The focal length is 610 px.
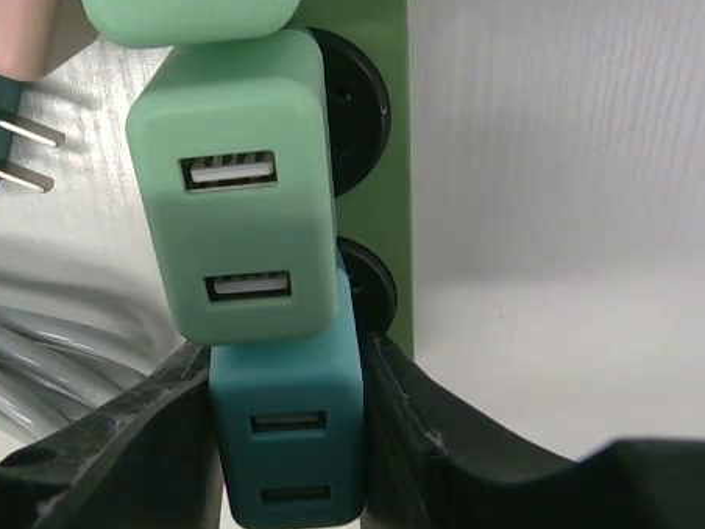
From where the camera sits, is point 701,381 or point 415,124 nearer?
point 415,124

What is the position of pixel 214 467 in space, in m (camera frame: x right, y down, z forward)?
(-0.024, 0.036, 0.106)

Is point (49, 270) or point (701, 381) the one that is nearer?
point (49, 270)

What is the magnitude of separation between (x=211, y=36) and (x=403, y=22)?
0.184 feet

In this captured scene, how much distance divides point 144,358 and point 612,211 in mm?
135

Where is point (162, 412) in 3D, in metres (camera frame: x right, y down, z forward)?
(-0.027, 0.021, 0.085)

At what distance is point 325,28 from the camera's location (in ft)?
0.38

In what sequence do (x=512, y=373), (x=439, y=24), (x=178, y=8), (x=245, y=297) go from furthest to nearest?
(x=512, y=373) > (x=439, y=24) > (x=245, y=297) > (x=178, y=8)

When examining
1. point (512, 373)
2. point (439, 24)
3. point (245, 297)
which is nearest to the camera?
point (245, 297)

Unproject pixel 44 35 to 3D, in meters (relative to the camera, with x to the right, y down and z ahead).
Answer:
(-0.055, -0.041, 0.105)

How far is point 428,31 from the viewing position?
0.472 ft

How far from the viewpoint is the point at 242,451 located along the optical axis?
0.10 meters

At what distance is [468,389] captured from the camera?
0.20 metres

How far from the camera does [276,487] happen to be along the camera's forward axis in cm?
10.5

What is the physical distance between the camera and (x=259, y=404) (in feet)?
0.31

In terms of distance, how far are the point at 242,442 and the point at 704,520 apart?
0.253 feet

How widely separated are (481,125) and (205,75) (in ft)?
0.31

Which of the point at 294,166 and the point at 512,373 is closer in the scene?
the point at 294,166

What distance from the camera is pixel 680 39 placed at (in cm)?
14.8

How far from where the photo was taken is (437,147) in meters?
0.16

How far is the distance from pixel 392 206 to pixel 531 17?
5.5 cm

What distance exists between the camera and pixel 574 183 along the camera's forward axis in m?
0.17
